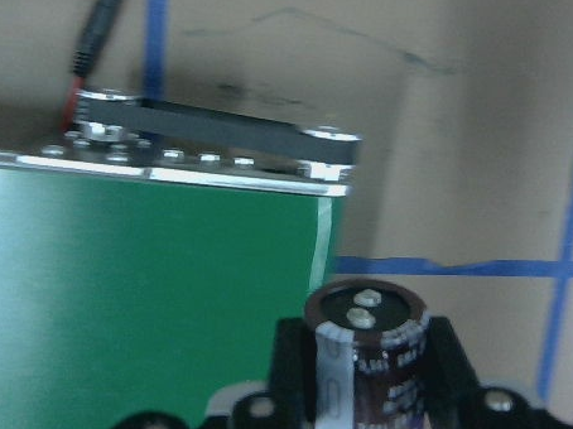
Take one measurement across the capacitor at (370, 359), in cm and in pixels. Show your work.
True span ≈ 2.3 cm
Opposite edges: (316, 359), (420, 359)
Span in pixels = 420 - 316 = 104 px
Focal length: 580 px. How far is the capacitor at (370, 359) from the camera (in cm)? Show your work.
Depth = focal length × true span / span in pixels = 580 × 2.3 / 104 = 12.8 cm
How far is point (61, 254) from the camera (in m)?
0.216
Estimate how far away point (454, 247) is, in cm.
30.6
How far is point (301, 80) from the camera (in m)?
0.278
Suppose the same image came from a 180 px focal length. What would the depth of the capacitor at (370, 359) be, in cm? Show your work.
Depth = focal length × true span / span in pixels = 180 × 2.3 / 104 = 4.0 cm
